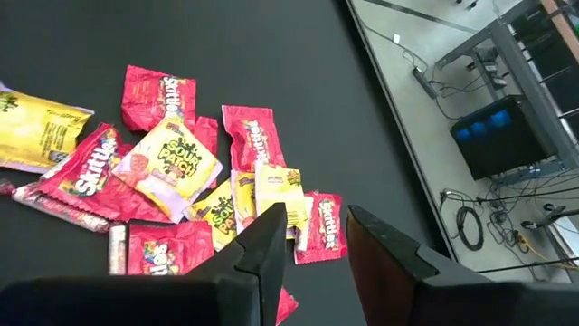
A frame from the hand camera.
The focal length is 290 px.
Q: Would a leftward move of the gripper carry it toward the yellow packet at (169, 167)? Return JSON.
A: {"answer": true}
Q: Does the red packet at (172, 248) have to move left or right to be centred horizontally in the picture? Return JSON.
A: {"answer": "right"}
Q: The gripper should steer clear of the red packet at (172, 248). Does that mean moving down or up in the image? Return JSON.
A: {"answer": "up"}
